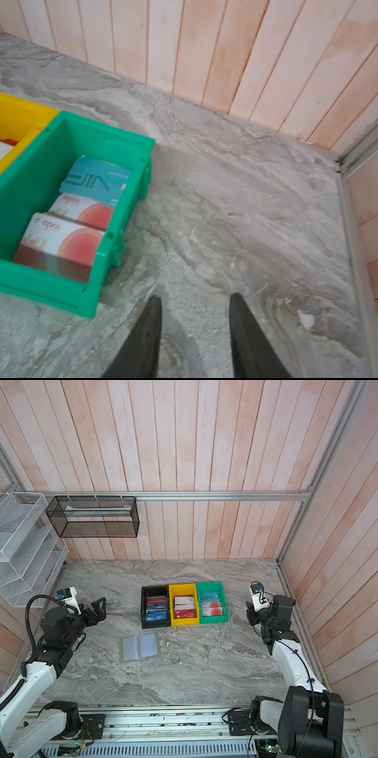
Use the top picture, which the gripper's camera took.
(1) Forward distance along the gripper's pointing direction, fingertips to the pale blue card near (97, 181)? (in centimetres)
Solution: 18.5 centimetres
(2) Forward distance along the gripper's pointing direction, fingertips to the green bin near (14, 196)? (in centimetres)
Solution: 11.8 centimetres
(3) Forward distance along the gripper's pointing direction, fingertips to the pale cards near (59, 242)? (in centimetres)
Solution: 11.9 centimetres
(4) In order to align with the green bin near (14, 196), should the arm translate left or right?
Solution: Left
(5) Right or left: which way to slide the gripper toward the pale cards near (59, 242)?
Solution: Left
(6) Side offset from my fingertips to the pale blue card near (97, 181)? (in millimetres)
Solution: Left: 122 millimetres
